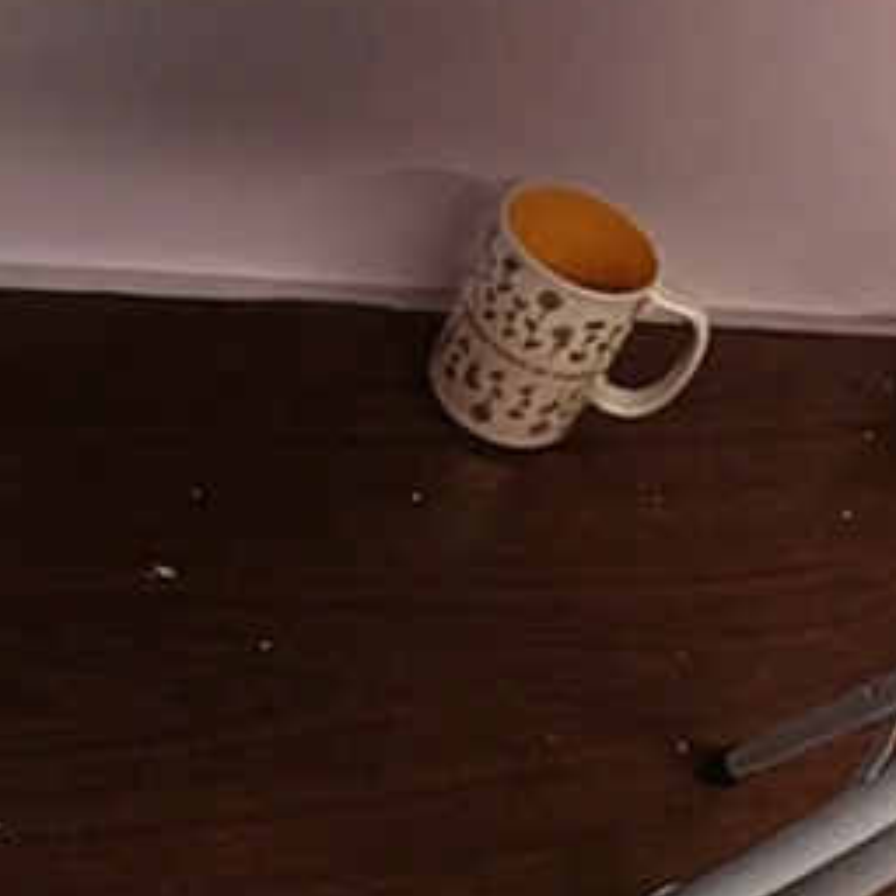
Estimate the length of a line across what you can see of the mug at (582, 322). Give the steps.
Real span ≈ 13.0 cm
Edges: (521, 445), (632, 223)
Span in the image = √((632 − 521)² + (445 − 223)²) = 248 px
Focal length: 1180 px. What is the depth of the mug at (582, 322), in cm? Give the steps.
Distance = focal length × real span ÷ span in the image = 1180 × 13.0 ÷ 248 = 61.9 cm
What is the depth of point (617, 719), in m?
0.526
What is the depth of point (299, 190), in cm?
64.5
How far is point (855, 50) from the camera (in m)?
0.695
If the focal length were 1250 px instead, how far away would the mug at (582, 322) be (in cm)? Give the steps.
Distance = focal length × real span ÷ span in the image = 1250 × 13.0 ÷ 248 = 65.5 cm
